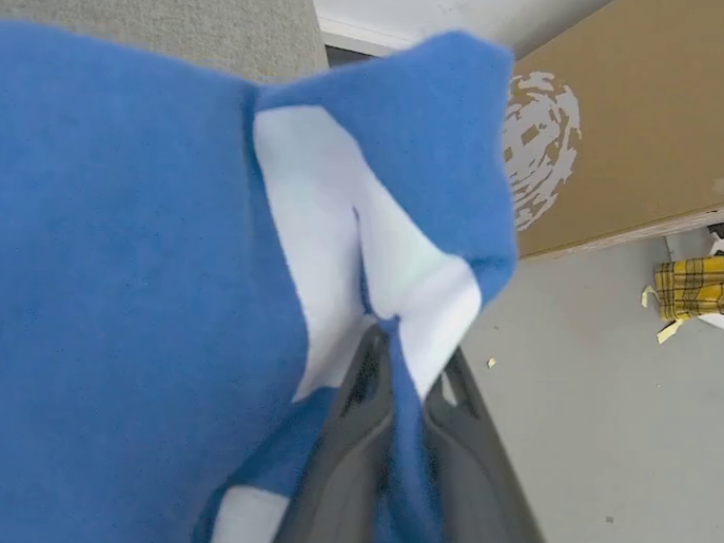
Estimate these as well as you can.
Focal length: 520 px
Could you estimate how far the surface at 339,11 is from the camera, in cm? Roughly 55.9 centimetres.
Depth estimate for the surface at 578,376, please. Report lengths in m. Roughly 0.804 metres.
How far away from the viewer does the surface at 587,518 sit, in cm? Roughly 76.4 centimetres.
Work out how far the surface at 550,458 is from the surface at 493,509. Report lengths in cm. Roughly 77.0 centimetres.
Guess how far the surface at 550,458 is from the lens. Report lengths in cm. Roughly 74.3 centimetres.
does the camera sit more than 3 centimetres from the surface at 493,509 Yes.
